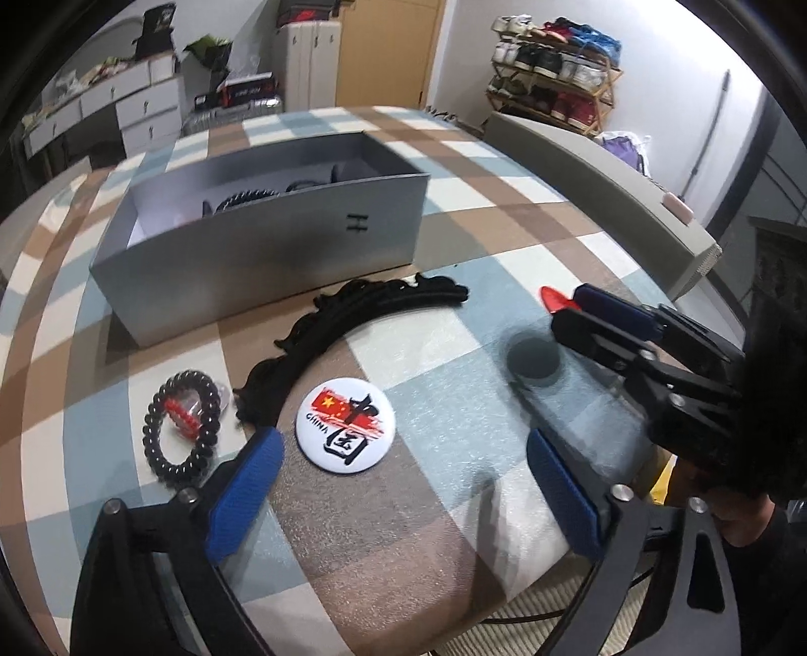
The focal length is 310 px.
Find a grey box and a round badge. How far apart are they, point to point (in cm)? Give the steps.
Grey box: at (172, 269), depth ≈ 11.3 cm
Round badge: at (346, 418), depth ≈ 12.6 cm
Gap in the image plane ≈ 10.7 cm
Depth gap = 12.6 - 11.3 = 1.3 cm
Straight-line distance = √(gap in the image plane² + depth gap²) = √(10.7² + 1.3²) = 10.8 cm
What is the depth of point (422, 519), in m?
0.111
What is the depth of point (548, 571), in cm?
9.9
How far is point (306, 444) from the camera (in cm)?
11.9
